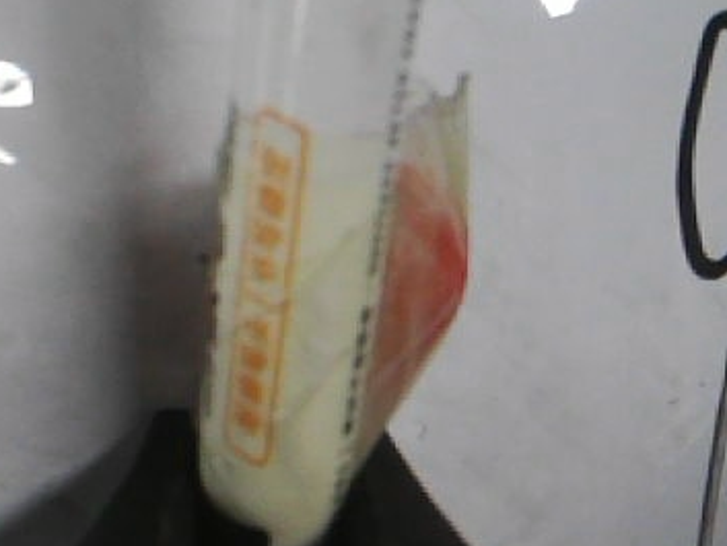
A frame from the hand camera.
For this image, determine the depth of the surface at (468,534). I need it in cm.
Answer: 15.8 cm
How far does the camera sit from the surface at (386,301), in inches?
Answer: 4.4 in
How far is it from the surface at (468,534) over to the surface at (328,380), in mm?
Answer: 80 mm
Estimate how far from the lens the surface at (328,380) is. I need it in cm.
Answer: 8.5 cm
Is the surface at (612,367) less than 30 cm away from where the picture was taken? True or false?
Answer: true
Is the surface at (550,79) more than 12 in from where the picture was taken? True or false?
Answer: false
